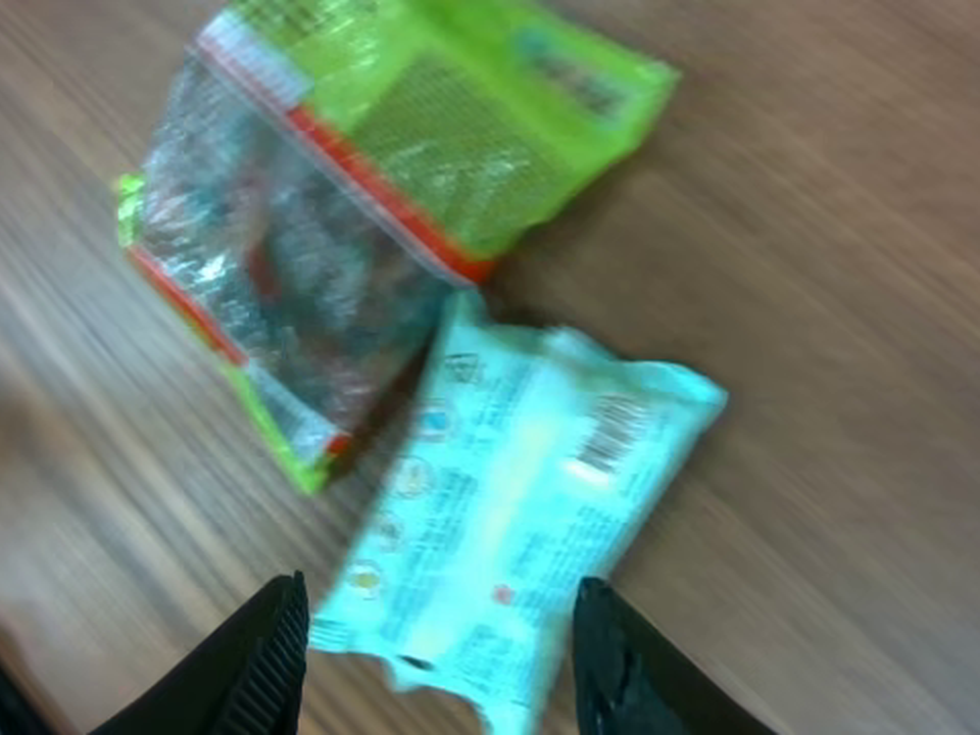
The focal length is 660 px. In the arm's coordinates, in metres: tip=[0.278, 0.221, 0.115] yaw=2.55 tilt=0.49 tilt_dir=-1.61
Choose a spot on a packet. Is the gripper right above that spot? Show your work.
Packet: at (556, 427)
Spot straight below the gripper: (534, 482)
Gap right in the picture ≈ 0.007 m
Gap up in the picture ≈ 0.015 m
Picture right, in the arm's axes = (cos(yaw), sin(yaw)) = (cos(2.55), sin(2.55)) = (-0.830, 0.558)
Picture up, in the arm's axes = (-sin(yaw), cos(yaw)) = (-0.558, -0.830)
Move = gap right * picture right + gap up * picture up = 0.007 * (-0.830, 0.558) + 0.015 * (-0.558, -0.830) = (-0.014, -0.009) m
New position = tip + move = (0.278, 0.221) + (-0.014, -0.009) = (0.264, 0.212) m
Distance to move = sqrt((-0.014)^2 + (-0.009)^2) = 0.017 m
Lined up (within 0.02 m)? 0.017 < 0.02, so yes
